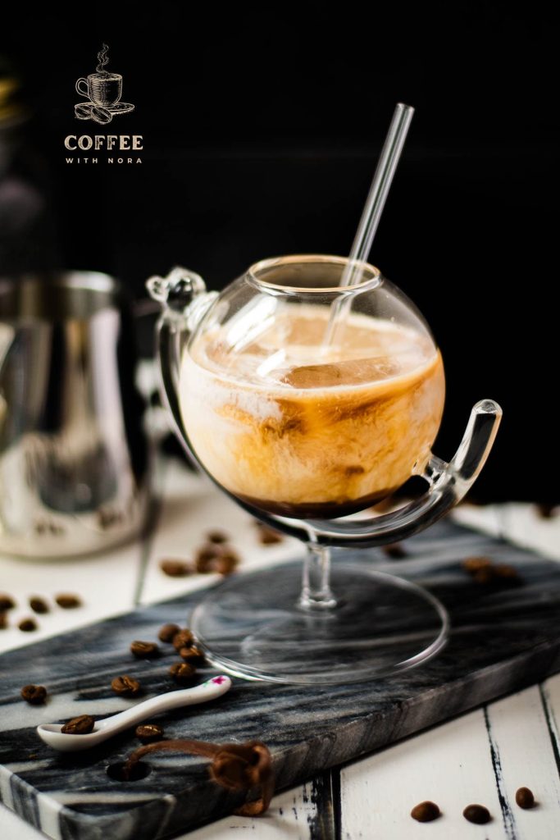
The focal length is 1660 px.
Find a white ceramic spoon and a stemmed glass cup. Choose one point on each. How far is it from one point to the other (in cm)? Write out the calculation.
White ceramic spoon: at (133, 714), depth ≈ 54.2 cm
Stemmed glass cup: at (315, 459), depth ≈ 55.9 cm
Difference in the image plane ≈ 10.2 cm
Depth difference = 55.9 - 54.2 = 1.7 cm
Straight-line distance = √(difference in the image plane² + depth difference²) = √(10.2² + 1.7²) = 10.3 cm
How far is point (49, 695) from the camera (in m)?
0.56
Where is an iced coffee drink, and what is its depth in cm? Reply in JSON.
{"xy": [313, 409], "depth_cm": 55.1}
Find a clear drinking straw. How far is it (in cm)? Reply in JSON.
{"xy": [371, 215], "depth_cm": 59.2}
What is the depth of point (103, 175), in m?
0.80
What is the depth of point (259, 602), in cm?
62.8
